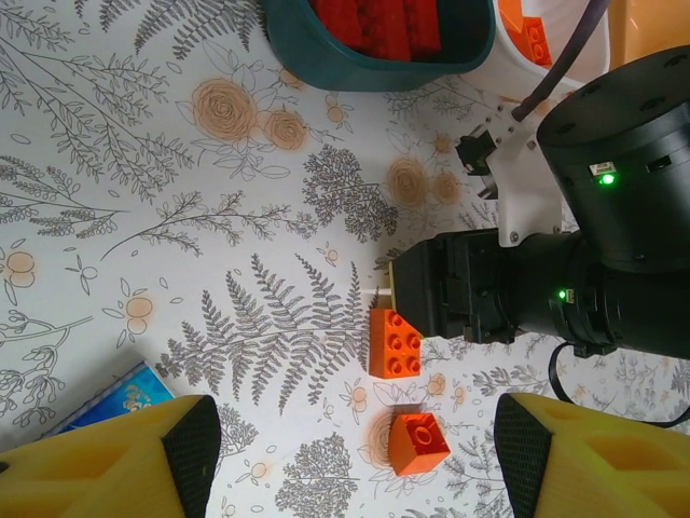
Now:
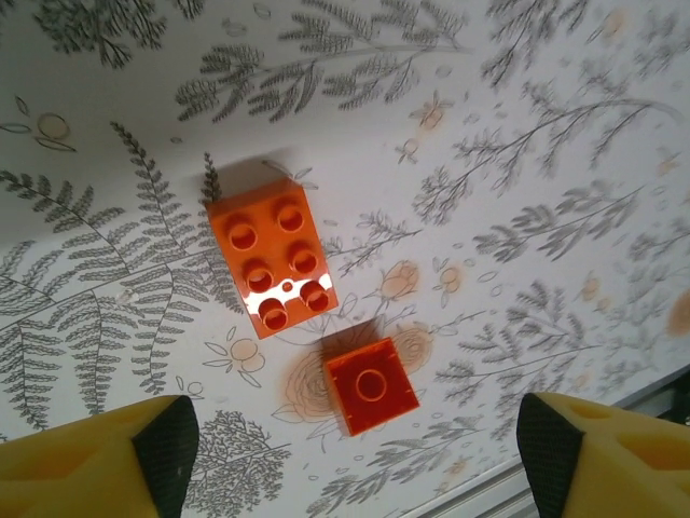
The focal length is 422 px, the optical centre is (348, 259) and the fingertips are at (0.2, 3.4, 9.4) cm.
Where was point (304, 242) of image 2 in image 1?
[415, 334]
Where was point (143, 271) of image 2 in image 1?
[336, 329]
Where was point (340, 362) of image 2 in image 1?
[407, 417]
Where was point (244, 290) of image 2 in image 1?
[386, 348]
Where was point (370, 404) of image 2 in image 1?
[422, 445]
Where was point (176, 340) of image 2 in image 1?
[333, 374]
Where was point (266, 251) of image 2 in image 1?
[400, 333]
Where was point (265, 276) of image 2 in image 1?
[399, 342]
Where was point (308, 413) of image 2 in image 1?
[375, 459]
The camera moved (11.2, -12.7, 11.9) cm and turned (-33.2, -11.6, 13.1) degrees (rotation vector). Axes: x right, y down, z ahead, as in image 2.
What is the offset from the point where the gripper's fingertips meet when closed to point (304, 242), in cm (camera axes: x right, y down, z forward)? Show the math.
Same point in image 1: (415, 334)
Lens distortion: small
With the camera's turn undone = (415, 334) rotated by (33.2, 11.6, -13.1) degrees = (505, 45)
Parallax in x = 505 - 304 = 201 px
Pixels from centre = 505 - 348 = 157 px
Depth = (focal length × move right - pixels from centre × move ahead) / parallax = (422 × 11.2 - 157 × 11.9) / 201 = (4726.4 - 1868.3) / 201 = 2858.1 / 201 = 14.2 cm
Right of the camera = (x - centre x) × depth / focal length = (304 - 348) × 14.2 / 422 = -1.5 cm
Down from the camera = (y - centre y) × depth / focal length = (242 - 259) × 14.2 / 422 = -0.6 cm
From the fingertips = (right, down, depth) - fingertips = (-1.5, -0.6, 14.2) - (0.2, 3.4, 9.4) = (-1.7, -4.0, 4.8) cm
Would the fingertips close on that exact spot? no
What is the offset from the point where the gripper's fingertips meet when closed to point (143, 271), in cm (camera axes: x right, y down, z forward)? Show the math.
Same point in image 1: (336, 329)
Lens distortion: small
With the camera's turn undone = (336, 329) rotated by (33.2, 11.6, -13.1) degrees = (414, 64)
Parallax in x = 414 - 143 = 271 px
Pixels from centre = 414 - 348 = 66 px
Depth = (focal length × move right - pixels from centre × move ahead) / parallax = (422 × 11.2 - 66 × 11.9) / 271 = (4726.4 - 785.4) / 271 = 3941 / 271 = 14.5 cm
Right of the camera = (x - centre x) × depth / focal length = (143 - 348) × 14.5 / 422 = -7.0 cm
Down from the camera = (y - centre y) × depth / focal length = (271 - 259) × 14.5 / 422 = 0.4 cm
From the fingertips = (right, down, depth) - fingertips = (-7.0, 0.4, 14.5) - (0.2, 3.4, 9.4) = (-7.2, -3.0, 5.1) cm
Would the fingertips close on that exact spot? no
